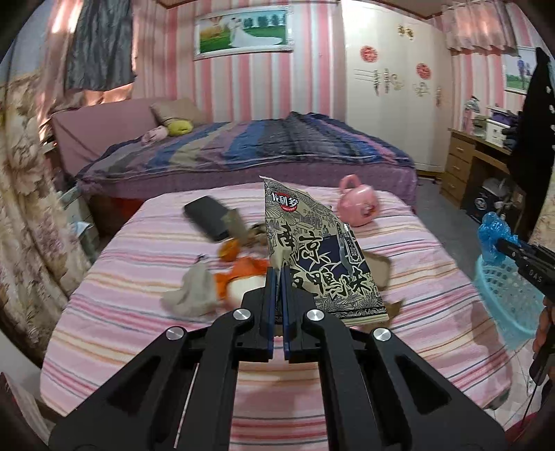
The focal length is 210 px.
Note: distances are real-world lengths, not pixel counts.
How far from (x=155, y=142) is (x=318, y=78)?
2.152 metres

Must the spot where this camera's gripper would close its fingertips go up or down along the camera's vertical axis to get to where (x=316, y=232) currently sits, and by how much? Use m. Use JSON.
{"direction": "up", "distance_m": 0.025}

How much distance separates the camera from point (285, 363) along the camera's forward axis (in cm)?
19.3

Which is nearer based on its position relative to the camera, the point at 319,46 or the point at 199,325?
the point at 199,325

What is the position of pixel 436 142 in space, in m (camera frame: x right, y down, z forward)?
(2.046, -1.013, 2.063)

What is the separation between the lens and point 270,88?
2.434m

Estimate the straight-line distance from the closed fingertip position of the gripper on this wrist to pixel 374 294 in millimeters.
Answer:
75

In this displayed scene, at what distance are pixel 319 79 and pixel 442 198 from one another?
2.095m

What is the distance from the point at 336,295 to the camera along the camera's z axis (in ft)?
0.448

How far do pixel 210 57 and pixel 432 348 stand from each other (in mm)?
3263

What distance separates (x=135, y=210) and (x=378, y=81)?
2.556 meters

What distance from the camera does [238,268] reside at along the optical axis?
294 millimetres

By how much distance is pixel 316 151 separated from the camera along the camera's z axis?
0.970 meters

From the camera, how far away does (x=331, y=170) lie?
0.946 m

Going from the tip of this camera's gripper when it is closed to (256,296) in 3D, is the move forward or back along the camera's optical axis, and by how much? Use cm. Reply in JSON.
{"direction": "back", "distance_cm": 3.3}

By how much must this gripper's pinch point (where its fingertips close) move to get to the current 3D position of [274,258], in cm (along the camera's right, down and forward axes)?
(-0.1, -1.1, 0.2)

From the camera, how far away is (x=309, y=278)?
0.141 meters

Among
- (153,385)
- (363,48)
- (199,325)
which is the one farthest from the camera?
(363,48)

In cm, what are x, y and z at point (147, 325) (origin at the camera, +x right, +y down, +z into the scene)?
(-17.4, 14.1, 22.4)

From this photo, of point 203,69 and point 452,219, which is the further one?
point 203,69

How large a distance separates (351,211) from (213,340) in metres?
0.378

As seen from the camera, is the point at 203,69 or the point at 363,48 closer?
the point at 363,48

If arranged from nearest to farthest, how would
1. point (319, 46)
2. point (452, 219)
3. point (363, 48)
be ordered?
point (452, 219)
point (363, 48)
point (319, 46)

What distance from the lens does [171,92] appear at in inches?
93.96

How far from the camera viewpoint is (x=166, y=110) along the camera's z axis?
2077 millimetres

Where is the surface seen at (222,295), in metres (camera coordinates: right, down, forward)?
(-0.071, 0.097, 0.260)

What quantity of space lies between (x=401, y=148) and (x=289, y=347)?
275.2 cm
